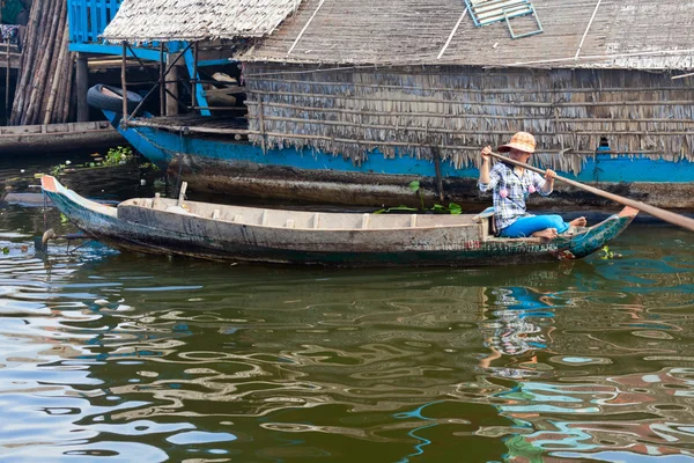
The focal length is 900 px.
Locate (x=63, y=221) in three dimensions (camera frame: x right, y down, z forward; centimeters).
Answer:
(-405, -14, 1277)

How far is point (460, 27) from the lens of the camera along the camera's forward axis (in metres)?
12.5

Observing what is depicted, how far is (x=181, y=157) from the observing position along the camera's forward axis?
14.9 meters

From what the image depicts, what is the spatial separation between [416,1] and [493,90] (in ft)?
6.91

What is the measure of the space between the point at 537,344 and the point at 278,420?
8.00 ft

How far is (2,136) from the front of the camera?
1736 cm

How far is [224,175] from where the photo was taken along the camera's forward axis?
1448 cm

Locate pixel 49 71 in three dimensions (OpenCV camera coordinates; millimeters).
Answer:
(-6308, -3393, 18984)

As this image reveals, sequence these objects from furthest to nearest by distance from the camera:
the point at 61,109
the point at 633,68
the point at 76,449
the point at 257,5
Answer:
the point at 61,109, the point at 257,5, the point at 633,68, the point at 76,449

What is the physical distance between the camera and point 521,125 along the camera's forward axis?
11.9 m

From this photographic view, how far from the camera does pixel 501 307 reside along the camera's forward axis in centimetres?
834

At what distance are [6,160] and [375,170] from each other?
892cm

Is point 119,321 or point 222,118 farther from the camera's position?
point 222,118

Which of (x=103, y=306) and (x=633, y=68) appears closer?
(x=103, y=306)

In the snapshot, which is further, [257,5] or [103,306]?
[257,5]

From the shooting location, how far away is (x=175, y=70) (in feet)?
56.2

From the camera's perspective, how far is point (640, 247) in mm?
10531

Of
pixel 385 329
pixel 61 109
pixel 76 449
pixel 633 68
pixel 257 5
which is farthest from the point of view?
pixel 61 109

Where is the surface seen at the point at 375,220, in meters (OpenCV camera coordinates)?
(0.34, -0.13, 10.62)

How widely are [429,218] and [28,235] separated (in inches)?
213

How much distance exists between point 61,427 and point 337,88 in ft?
26.4

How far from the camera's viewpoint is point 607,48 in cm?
1138

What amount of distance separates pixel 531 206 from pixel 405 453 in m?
7.46
